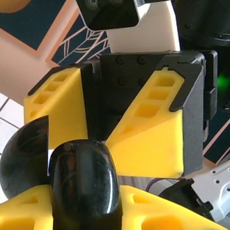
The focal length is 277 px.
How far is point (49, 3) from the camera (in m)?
0.638
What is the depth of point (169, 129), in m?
0.121
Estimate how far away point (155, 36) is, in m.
0.188
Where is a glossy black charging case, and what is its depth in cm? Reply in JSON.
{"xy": [84, 189], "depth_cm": 7.1}
